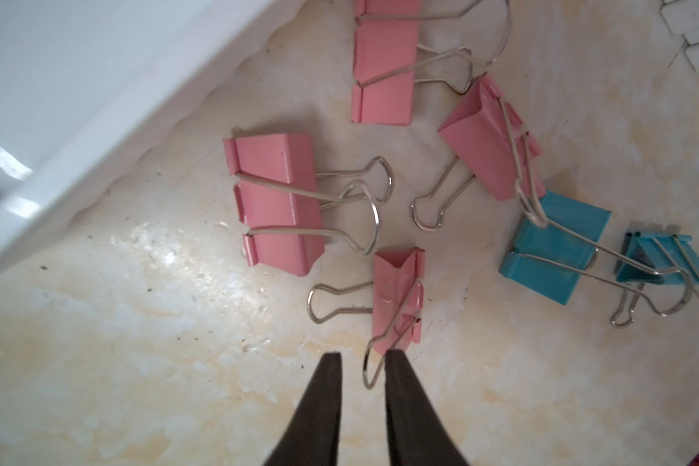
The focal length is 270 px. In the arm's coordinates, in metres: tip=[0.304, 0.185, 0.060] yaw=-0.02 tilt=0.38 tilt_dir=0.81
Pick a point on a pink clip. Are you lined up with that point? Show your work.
Pink clip: pixel (395, 298)
Where the gripper would land: (336, 303)
Error right in the picture ≈ 0.025 m
Error up in the picture ≈ 0.009 m
Picture right, in the arm's axes = (cos(yaw), sin(yaw)) = (cos(-0.02), sin(-0.02)) = (1.000, -0.020)
Picture up, in the arm's axes = (-sin(yaw), cos(yaw)) = (0.020, 1.000)
Move = error right × picture right + error up × picture up = 0.025 × (1.000, -0.020) + 0.009 × (0.020, 1.000) = (0.025, 0.008) m
Goal = tip + move = (0.304, 0.185) + (0.025, 0.008) = (0.329, 0.193) m
Distance to move = √(0.025² + 0.008²) = 0.026 m
Lined up (within 0.02 m)? 0.026 ≥ 0.02, so no
